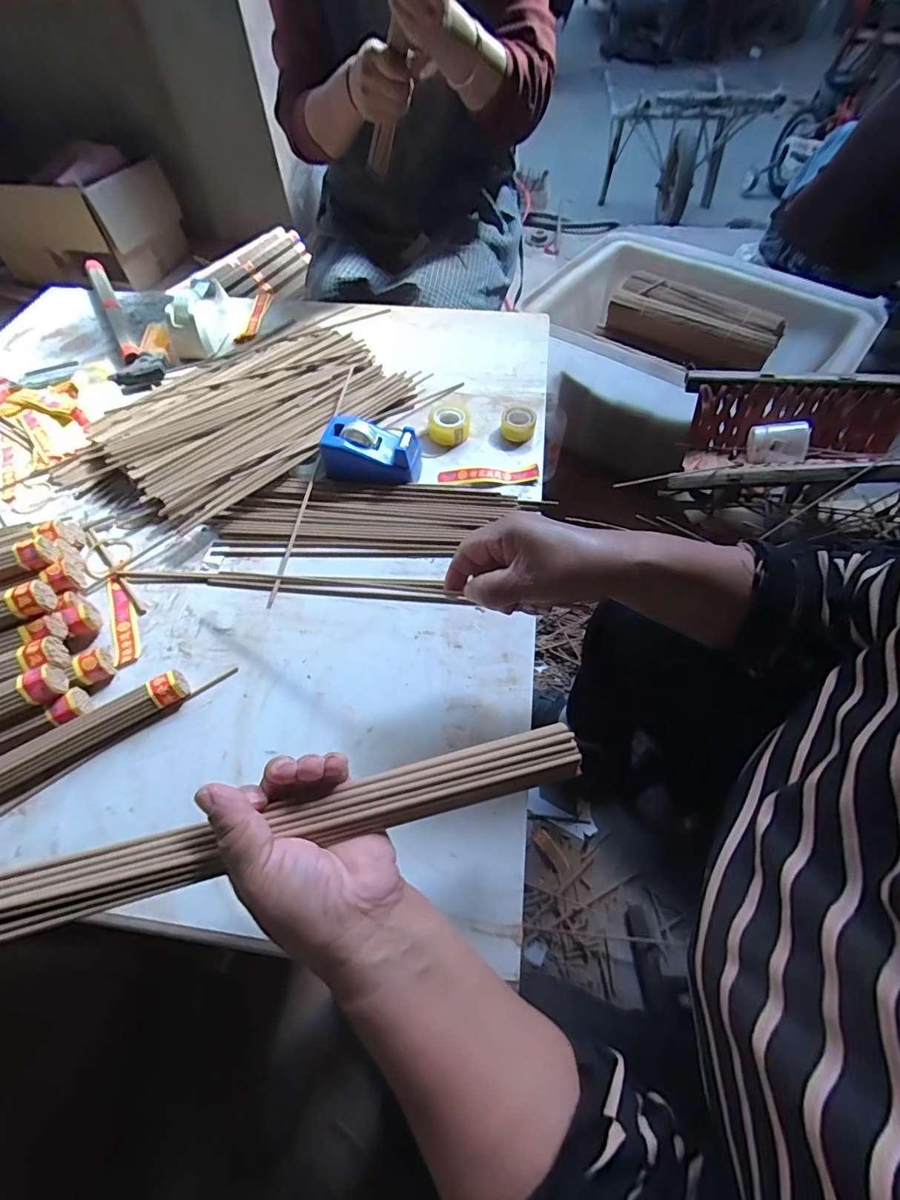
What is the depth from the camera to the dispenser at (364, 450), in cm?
52.2
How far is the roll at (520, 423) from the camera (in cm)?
57.6
